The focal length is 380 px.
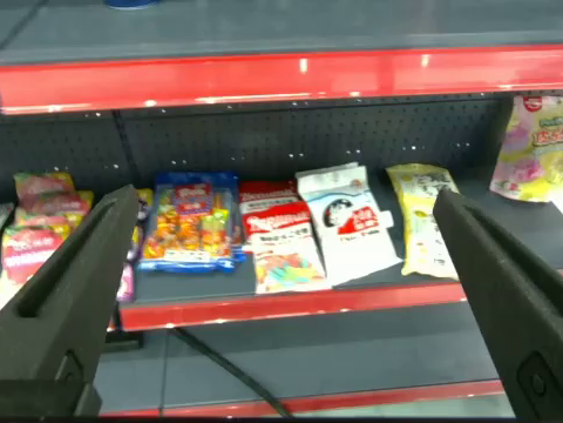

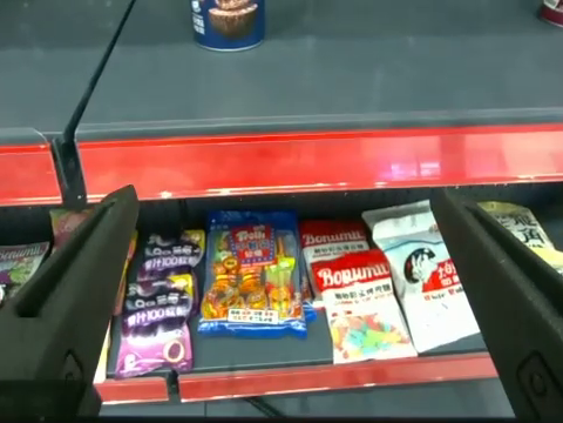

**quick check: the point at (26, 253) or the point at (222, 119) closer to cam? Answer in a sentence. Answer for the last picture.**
The point at (222, 119) is the nearer one.

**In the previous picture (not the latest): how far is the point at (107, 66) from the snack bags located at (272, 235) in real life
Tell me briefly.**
approx 40.5 cm

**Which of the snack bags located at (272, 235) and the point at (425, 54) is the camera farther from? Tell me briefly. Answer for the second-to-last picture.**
Probably the snack bags located at (272, 235).

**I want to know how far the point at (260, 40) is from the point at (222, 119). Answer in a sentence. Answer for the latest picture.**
The distance is about 13.1 cm.

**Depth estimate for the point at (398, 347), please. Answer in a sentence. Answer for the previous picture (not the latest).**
It's about 99.4 cm away.

